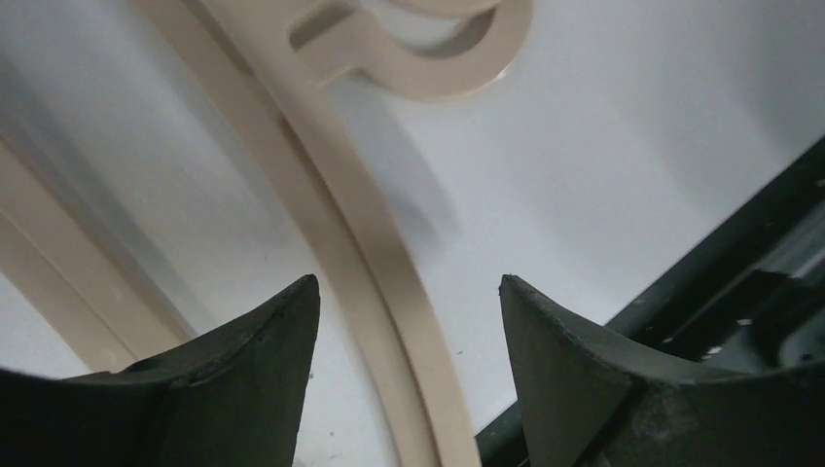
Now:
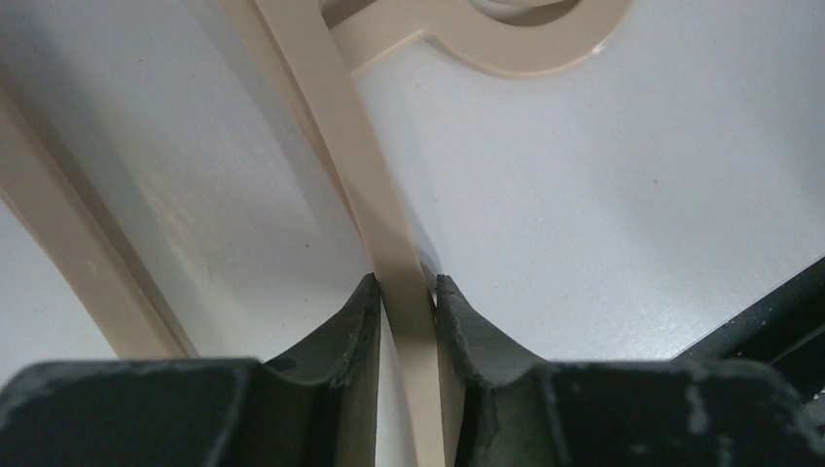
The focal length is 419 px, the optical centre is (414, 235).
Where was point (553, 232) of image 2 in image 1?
[479, 233]
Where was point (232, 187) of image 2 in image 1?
[186, 210]
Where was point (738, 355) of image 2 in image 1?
[650, 332]
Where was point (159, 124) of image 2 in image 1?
[113, 155]
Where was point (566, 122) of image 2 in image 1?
[483, 137]
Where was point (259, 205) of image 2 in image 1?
[213, 225]
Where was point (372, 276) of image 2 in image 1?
moved
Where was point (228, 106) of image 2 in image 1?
[179, 137]
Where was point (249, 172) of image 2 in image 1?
[202, 195]
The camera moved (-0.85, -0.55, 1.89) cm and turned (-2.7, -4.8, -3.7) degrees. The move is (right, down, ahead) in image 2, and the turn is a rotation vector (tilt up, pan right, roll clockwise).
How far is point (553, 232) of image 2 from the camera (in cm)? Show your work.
Match in image 1: (479, 233)
Lens distortion: small
Without the rotation = (479, 233) rotated by (2.7, 4.8, 3.7) degrees = (516, 218)
Shift in x = 516 - 553 = -37 px
Pixels from centre = 516 - 414 = 102 px
Depth = (focal length * move right - pixels from centre * move ahead) / shift = (419 * (-0.85) - 102 * 1.89) / (-37) = (-356.15 - 192.78) / (-37) = -548.93 / (-37) = 14.8 cm
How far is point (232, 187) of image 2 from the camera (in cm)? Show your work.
Match in image 1: (186, 210)
Lens distortion: small
Without the rotation = (186, 210) rotated by (2.7, 4.8, 3.7) degrees = (231, 178)
Shift in y = 178 - 187 = -9 px, too small to triangulate
Estimated depth ~ 14.8 cm
